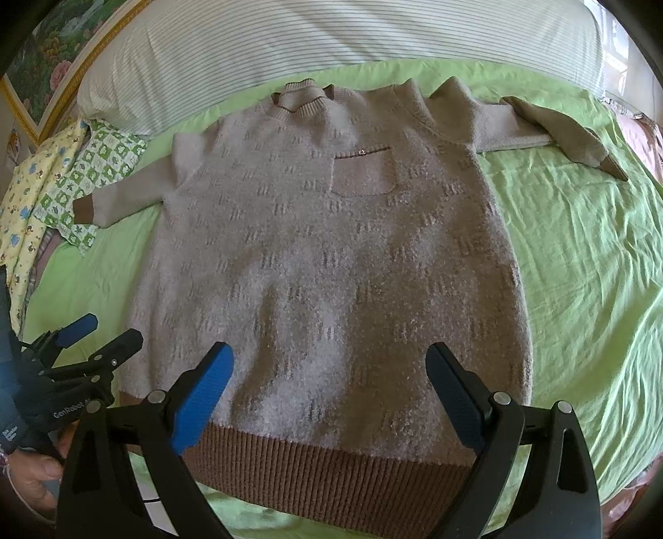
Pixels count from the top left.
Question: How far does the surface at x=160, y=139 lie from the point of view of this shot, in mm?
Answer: The depth is 486 mm.

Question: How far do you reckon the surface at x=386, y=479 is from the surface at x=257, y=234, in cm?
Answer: Roughly 27.0 cm.

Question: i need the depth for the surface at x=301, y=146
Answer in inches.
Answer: That's 13.5 in.

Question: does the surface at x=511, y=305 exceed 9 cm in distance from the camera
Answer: Yes.

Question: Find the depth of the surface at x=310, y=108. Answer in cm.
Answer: Roughly 35.4 cm from the viewpoint.

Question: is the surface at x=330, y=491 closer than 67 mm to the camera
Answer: No.

